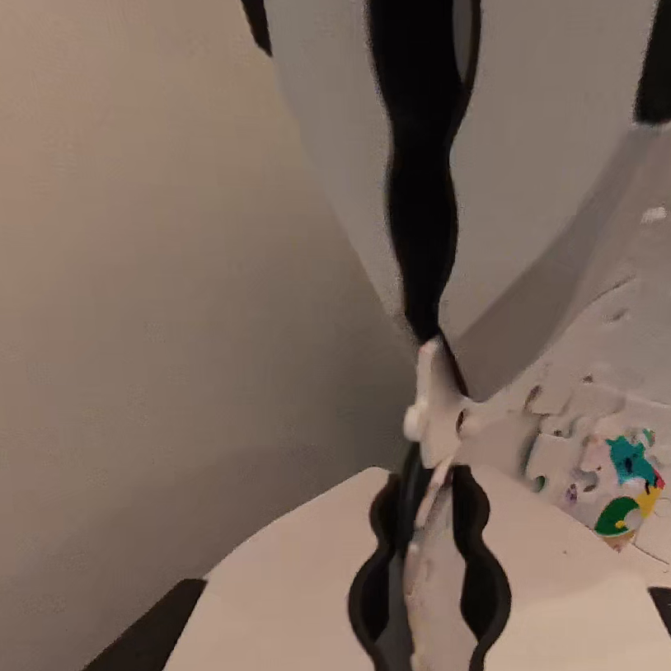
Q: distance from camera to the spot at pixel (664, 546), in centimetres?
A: 16 centimetres.
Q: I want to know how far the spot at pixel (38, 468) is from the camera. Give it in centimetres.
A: 15 centimetres.
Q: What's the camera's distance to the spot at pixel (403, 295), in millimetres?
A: 111 millimetres.
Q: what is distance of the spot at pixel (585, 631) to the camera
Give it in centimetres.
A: 8 centimetres.
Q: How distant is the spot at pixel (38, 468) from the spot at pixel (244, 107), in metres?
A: 0.10 metres.
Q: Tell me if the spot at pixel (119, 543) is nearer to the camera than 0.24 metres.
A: Yes.
